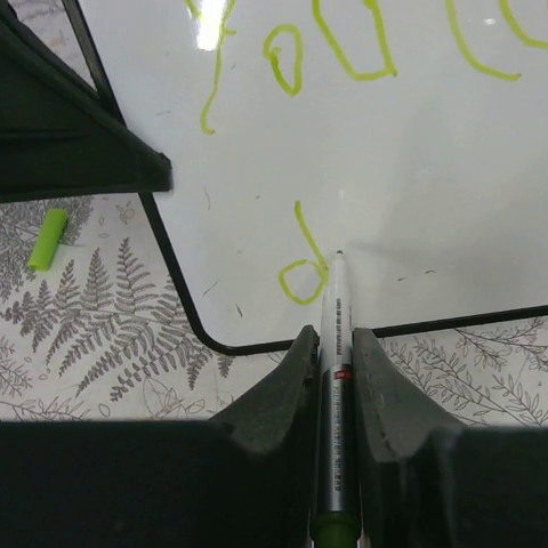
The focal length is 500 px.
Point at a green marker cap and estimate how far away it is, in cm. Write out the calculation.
Pixel: (56, 217)
Opposite edges: (37, 269), (59, 209)
Span in the image = √((59 − 37)² + (269 − 209)²) = 64 px
True span ≈ 4.2 cm
Depth = focal length × true span ÷ span in the image = 500 × 4.2 ÷ 64 = 32.8 cm
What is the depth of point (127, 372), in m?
0.277
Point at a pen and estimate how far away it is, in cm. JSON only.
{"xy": [335, 524], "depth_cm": 8.9}
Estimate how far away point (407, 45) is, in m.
0.181
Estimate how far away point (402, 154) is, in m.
0.201
